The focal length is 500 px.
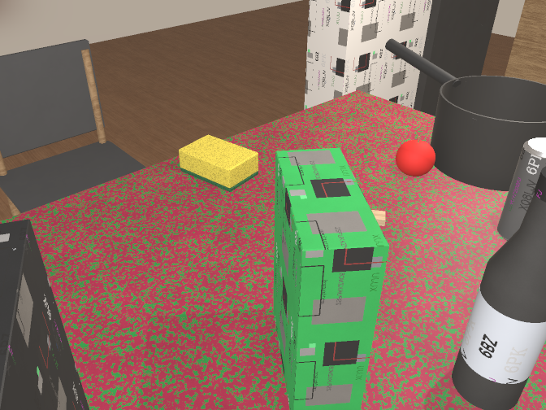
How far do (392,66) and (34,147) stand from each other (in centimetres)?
131.2

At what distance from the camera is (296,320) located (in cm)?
38.4

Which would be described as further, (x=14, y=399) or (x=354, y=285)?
(x=354, y=285)

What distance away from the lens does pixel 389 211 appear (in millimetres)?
737

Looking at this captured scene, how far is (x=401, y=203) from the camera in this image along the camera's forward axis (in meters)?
0.754

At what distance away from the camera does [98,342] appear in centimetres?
52.1

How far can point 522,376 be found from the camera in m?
0.441

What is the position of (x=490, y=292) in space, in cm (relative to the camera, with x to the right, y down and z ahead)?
(17.6, 7.1, 41.4)

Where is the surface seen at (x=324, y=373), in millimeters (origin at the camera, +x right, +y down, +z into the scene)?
(42, 138, 409)

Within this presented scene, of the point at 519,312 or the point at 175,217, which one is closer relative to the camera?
the point at 519,312

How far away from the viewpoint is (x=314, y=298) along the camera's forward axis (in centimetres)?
36.1

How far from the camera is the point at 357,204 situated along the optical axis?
382 mm

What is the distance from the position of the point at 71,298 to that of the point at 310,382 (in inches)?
12.43

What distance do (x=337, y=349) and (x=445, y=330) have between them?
0.670 feet

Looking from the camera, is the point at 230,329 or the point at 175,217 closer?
the point at 230,329

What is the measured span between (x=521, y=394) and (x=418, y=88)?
7.219ft

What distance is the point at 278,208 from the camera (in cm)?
46.1
